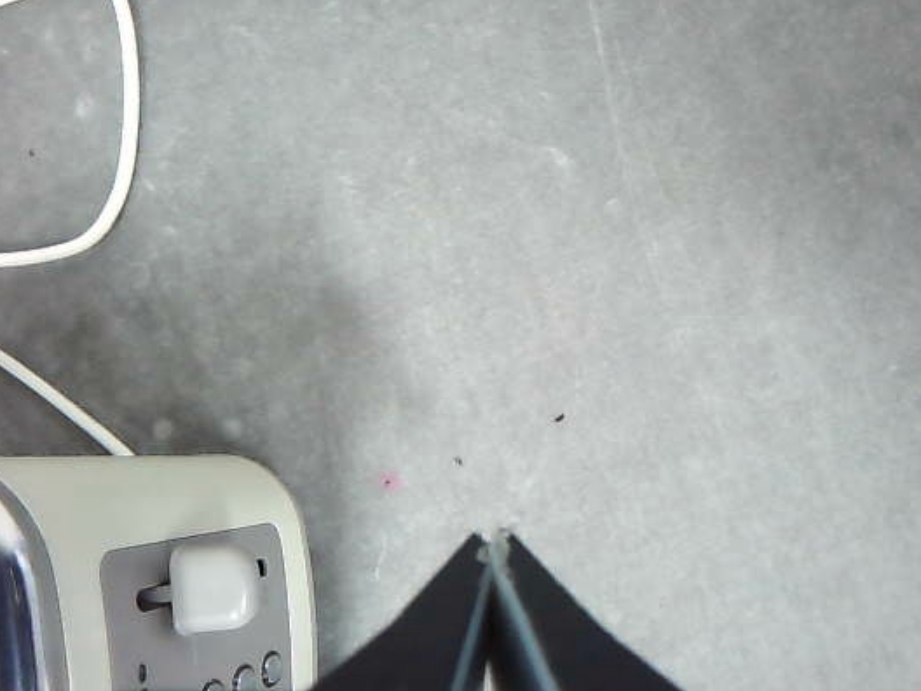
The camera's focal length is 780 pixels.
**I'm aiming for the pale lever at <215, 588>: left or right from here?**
left

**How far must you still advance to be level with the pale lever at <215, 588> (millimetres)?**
100

